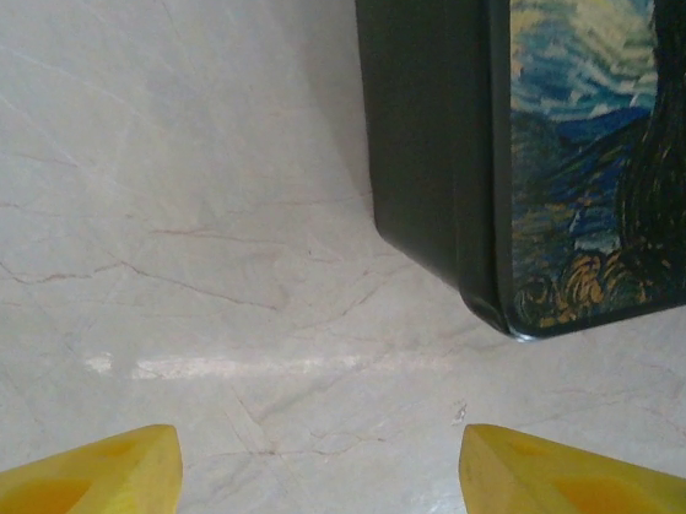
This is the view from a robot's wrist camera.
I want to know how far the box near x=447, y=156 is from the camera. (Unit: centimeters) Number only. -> 11.9
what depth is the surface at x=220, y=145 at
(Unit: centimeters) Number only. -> 16.7
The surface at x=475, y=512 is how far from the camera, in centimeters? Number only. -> 8.7
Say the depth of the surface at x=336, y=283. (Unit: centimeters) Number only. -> 19.3
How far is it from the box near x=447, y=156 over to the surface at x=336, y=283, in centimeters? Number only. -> 8.6
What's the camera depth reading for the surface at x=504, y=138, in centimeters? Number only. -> 10.1
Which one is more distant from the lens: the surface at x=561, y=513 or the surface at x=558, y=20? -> surface at x=558, y=20
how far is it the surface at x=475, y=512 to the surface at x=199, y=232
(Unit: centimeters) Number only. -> 12.7
